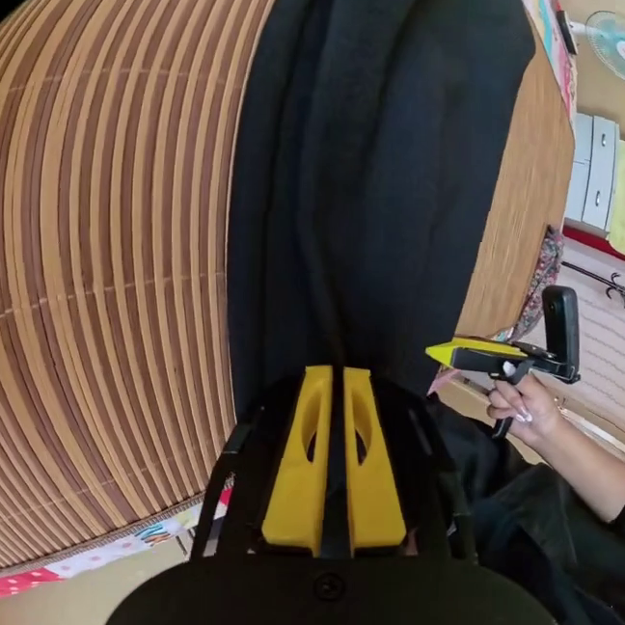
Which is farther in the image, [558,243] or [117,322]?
[558,243]

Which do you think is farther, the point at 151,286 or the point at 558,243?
the point at 558,243

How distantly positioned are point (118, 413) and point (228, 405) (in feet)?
0.26

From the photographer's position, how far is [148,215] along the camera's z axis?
12.2cm

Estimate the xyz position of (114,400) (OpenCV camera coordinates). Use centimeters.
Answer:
(-11.9, 4.5, 13.1)

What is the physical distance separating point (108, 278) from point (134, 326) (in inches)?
1.20

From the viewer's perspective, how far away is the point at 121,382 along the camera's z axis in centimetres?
13.3

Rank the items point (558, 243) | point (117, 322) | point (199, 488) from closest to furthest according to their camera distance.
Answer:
1. point (117, 322)
2. point (199, 488)
3. point (558, 243)

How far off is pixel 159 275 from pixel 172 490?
162 millimetres

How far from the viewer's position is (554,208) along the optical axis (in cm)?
73.7

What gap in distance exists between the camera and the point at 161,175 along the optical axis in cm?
11.9

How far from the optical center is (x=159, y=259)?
0.13 meters

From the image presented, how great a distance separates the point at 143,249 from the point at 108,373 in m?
0.07

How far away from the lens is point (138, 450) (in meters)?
0.15

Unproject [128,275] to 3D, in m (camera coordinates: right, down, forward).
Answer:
(-0.094, -0.023, 0.124)

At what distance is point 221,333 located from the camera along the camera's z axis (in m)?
0.17

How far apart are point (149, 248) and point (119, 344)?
0.05 m

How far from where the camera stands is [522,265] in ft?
2.10

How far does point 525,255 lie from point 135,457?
91.9 centimetres

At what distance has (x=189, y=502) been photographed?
6.93 inches

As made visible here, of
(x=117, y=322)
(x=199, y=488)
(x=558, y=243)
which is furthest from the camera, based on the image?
(x=558, y=243)

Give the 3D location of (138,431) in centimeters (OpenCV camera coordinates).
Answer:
(-11.6, 7.0, 14.5)
